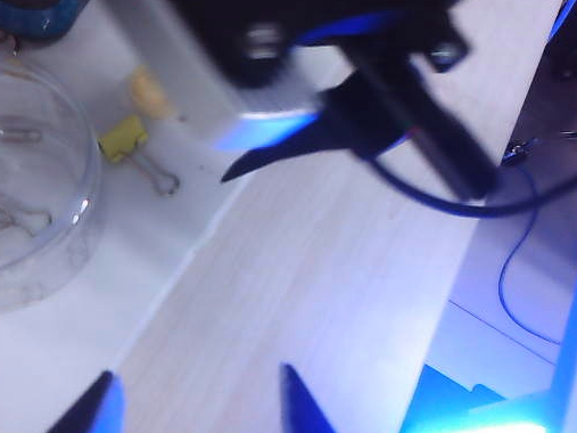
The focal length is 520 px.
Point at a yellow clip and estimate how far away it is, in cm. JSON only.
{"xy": [118, 143], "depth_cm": 28.0}
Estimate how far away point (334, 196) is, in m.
0.366
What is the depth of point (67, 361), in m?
0.240
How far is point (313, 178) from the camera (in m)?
0.368
